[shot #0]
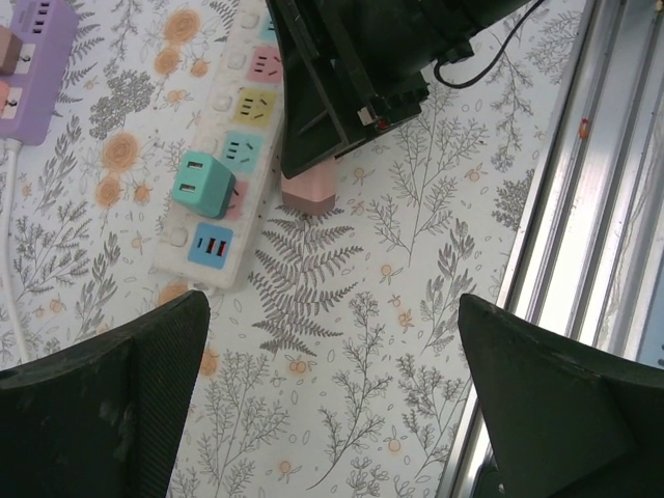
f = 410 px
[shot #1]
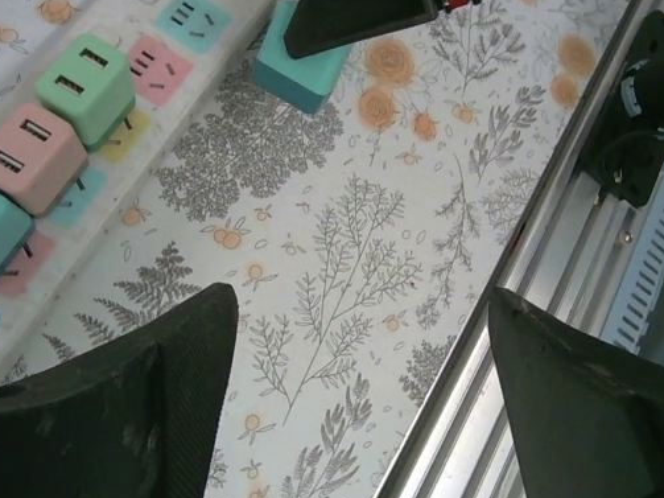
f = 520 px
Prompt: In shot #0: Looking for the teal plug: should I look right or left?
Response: left

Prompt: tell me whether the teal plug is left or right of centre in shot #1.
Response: left

